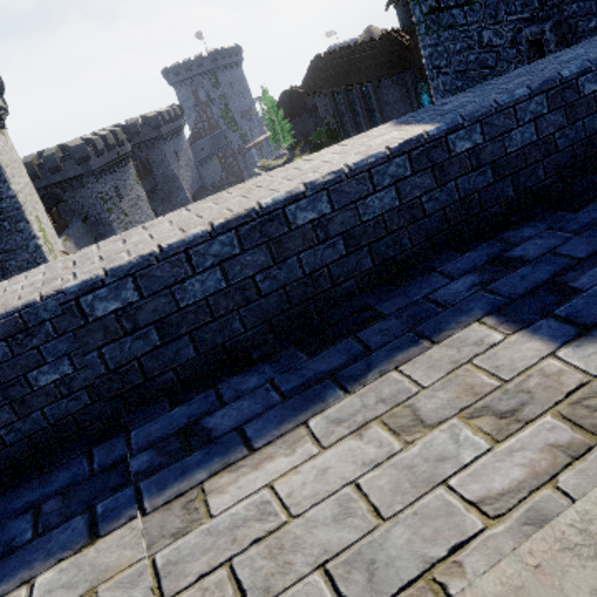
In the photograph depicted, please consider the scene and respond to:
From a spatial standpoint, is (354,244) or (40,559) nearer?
(40,559)

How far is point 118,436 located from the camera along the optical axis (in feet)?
11.8

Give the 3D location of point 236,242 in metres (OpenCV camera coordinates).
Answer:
(-0.45, -0.42, 3.75)

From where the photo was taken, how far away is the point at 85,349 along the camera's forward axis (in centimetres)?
356

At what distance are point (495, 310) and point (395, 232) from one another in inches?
42.2

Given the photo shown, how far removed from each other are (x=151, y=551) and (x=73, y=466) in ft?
3.44

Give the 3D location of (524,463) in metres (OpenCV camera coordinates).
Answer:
(0.97, 0.68, 2.44)

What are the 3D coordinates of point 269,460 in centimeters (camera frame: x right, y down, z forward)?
(-16, 82, 297)

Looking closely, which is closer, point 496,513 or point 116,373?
point 496,513

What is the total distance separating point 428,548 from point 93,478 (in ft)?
6.71

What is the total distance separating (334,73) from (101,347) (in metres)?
53.3

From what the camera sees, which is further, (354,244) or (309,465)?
(354,244)

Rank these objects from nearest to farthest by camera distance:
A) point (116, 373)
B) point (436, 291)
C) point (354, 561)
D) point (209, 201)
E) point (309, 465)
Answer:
point (354, 561)
point (309, 465)
point (116, 373)
point (436, 291)
point (209, 201)

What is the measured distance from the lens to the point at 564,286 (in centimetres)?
353

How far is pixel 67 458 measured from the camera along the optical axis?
3.56m

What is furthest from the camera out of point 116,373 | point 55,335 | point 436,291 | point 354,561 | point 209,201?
point 209,201

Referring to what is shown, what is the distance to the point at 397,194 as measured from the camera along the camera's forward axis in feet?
13.7

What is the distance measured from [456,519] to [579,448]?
630 mm

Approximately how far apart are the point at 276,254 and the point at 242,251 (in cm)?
26

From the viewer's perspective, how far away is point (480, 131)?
4309 millimetres

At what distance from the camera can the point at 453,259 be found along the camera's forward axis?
14.0 ft

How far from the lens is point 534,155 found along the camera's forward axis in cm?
461

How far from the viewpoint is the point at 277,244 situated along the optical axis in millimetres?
3881
